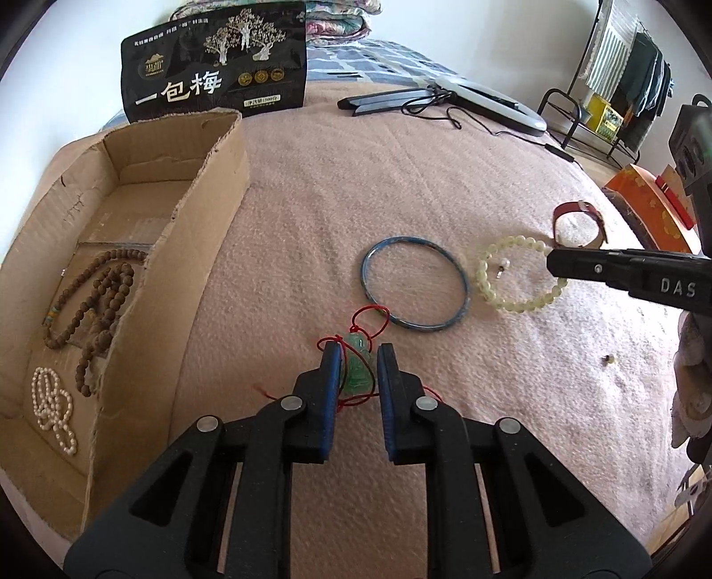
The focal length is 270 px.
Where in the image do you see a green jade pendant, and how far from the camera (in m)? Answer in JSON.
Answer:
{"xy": [357, 371], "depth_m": 0.123}

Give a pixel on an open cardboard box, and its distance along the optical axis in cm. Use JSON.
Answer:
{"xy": [195, 231], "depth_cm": 11.6}

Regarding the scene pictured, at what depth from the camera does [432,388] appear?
130mm

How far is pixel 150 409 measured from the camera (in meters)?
0.08

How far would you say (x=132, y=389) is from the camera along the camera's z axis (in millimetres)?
69

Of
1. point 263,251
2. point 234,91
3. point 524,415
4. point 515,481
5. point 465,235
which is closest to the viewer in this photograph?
point 515,481

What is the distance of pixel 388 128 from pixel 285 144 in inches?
4.89

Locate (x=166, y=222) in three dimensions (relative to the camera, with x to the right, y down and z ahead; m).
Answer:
(-0.139, -0.043, 0.162)

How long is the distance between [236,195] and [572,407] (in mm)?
271

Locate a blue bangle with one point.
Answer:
(414, 283)

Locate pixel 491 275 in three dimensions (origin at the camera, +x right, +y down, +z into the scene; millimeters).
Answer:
(93, -4, 176)

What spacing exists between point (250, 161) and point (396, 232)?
147 millimetres

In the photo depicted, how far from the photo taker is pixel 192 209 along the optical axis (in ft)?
0.35

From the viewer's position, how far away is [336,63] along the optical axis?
53.2cm

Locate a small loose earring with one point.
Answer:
(606, 358)

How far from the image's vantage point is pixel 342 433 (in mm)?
113

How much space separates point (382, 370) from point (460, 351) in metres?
0.07

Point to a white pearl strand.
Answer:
[50, 409]

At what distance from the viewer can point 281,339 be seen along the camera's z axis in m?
0.14

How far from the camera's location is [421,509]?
0.307 feet

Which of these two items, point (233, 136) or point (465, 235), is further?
point (465, 235)

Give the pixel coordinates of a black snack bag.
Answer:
(214, 58)
